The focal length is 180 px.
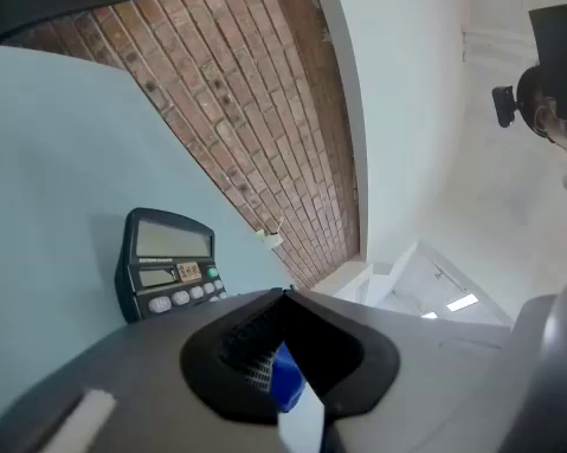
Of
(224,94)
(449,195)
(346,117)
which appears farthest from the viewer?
(449,195)

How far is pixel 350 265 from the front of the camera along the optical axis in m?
1.86

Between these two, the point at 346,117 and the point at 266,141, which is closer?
the point at 266,141

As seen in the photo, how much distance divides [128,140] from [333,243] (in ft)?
4.74

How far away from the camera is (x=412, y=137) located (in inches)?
33.95

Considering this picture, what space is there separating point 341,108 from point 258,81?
0.42 meters

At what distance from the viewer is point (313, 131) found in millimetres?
728

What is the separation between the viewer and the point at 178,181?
339 millimetres

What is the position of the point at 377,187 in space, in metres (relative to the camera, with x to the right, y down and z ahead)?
(0.565, -0.227, 0.988)

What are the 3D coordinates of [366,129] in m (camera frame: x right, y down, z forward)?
(0.367, -0.419, 0.672)

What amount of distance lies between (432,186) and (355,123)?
57.05 inches

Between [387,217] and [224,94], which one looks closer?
[224,94]

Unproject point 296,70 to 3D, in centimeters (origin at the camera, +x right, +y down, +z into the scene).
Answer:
(5.0, -57.8, 51.8)

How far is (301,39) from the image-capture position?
1.449 feet

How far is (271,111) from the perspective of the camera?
1.932 feet

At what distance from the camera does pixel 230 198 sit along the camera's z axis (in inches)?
29.37

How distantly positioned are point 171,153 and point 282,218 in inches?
26.63

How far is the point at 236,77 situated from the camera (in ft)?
1.50

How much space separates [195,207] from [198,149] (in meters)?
0.32

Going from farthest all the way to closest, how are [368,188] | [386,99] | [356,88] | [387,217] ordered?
[387,217] > [368,188] > [386,99] > [356,88]

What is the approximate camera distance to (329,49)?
0.50m

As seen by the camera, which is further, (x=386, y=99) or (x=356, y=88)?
(x=386, y=99)

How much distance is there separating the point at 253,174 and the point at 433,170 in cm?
163.6
